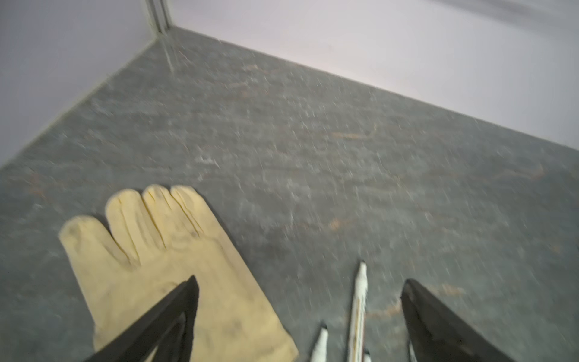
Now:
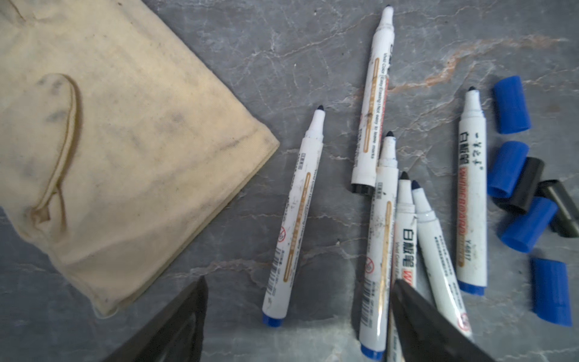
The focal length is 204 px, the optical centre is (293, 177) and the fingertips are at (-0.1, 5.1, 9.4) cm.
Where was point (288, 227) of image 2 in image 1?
out of view
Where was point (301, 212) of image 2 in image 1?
out of view
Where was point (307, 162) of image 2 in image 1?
out of view
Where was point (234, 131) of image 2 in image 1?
[271, 339]
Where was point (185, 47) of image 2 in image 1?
[250, 273]
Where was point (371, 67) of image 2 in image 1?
[355, 302]
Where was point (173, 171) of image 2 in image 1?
out of view
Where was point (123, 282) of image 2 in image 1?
out of view
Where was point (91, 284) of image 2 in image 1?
out of view
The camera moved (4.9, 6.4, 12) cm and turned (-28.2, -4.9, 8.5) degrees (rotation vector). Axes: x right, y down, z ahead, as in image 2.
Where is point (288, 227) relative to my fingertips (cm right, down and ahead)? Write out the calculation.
Same point in image 1: out of view, so can't triangulate
Estimated depth ≈ 12.1 cm
Right of the camera ≈ -0.3 cm
Down from the camera ≈ 2.8 cm
From the fingertips = (right, down, depth) - fingertips = (-0.3, 2.8, 12.1) - (-0.1, 5.1, 9.4) = (-0.2, -2.3, 2.7) cm
If I closed now, would that point be between the fingertips? no
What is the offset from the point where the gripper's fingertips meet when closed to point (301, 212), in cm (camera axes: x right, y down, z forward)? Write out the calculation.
Same point in image 1: out of view, so can't triangulate
Estimated depth ≈ 12.1 cm
Right of the camera ≈ 0.5 cm
Down from the camera ≈ 1.9 cm
From the fingertips = (right, down, depth) - fingertips = (0.5, 1.9, 12.1) - (-0.1, 5.1, 9.4) = (0.6, -3.2, 2.7) cm
If I closed now, would that point be between the fingertips? no
